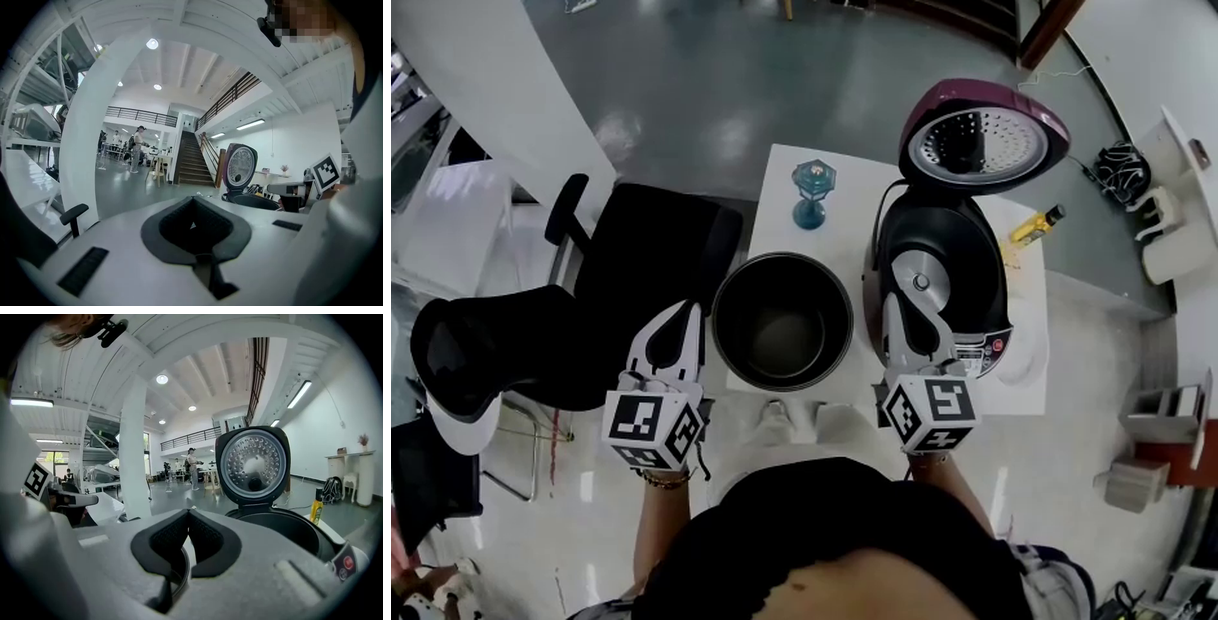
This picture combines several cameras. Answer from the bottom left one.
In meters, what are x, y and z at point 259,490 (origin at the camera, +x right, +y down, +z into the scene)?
(0.242, 0.091, 0.267)

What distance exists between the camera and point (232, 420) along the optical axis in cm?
549.9

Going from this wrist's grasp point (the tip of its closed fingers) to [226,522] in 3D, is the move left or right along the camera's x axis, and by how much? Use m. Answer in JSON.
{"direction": "right", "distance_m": 0.041}

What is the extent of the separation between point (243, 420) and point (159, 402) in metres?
5.70

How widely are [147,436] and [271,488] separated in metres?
7.96

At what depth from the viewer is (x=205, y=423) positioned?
6.06 meters

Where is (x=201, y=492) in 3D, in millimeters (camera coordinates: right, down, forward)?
(368, 922, 2808)

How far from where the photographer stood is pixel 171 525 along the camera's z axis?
0.250ft

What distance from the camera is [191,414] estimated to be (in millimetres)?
6381

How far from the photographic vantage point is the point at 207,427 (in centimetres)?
604.9

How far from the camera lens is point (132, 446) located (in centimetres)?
94.3

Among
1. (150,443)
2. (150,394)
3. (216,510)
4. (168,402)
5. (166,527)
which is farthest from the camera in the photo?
(150,443)

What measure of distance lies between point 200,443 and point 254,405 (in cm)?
391.3

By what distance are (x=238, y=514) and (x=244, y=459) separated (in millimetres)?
189

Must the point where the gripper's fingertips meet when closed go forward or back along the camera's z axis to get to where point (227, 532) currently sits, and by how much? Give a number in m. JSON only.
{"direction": "back", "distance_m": 0.049}

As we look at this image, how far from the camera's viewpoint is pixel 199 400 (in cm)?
591.1

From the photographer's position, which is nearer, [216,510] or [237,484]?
[237,484]

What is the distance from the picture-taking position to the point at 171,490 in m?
3.60

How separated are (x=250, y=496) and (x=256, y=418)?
13.974 ft

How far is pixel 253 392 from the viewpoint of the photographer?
255.2 cm

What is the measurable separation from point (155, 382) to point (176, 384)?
117.7 cm

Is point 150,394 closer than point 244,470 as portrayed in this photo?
No

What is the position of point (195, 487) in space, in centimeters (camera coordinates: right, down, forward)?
(22.7, 87.3, 330.8)

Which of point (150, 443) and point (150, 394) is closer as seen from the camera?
point (150, 394)

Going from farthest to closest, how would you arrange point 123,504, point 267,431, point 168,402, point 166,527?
1. point 168,402
2. point 123,504
3. point 267,431
4. point 166,527

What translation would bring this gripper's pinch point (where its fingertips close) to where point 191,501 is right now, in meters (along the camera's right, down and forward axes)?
(0.041, 0.922, 2.164)

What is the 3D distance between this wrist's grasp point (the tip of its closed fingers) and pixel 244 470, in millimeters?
266
